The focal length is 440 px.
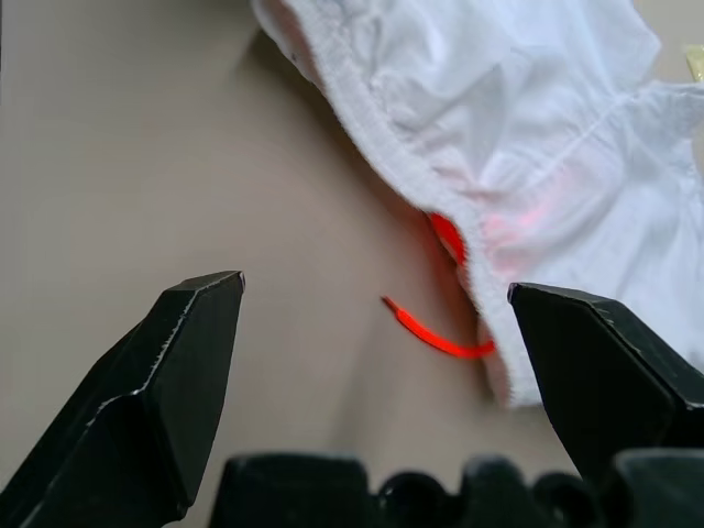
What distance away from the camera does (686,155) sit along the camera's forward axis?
0.365m

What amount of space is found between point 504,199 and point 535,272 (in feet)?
0.131

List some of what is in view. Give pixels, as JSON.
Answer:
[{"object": "orange-red cord", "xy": [428, 337]}]

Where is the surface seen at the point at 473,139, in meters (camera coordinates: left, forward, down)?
(-0.063, 0.217, -0.061)

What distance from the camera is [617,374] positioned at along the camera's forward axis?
0.065 meters

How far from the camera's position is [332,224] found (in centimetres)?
18.0

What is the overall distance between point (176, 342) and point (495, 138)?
0.206m

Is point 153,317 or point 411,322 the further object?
point 411,322

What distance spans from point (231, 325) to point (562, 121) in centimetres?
25.4

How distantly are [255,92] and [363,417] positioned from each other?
5.37 inches

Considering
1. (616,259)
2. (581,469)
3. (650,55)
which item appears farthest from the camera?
(650,55)

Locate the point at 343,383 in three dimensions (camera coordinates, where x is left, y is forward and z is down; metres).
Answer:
(0.001, 0.164, 0.046)

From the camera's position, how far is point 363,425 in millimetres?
166

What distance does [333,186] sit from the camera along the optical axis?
186mm

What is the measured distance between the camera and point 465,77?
0.723 feet

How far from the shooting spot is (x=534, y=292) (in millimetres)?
91

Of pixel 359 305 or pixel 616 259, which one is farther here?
pixel 616 259

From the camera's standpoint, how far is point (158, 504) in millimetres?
64
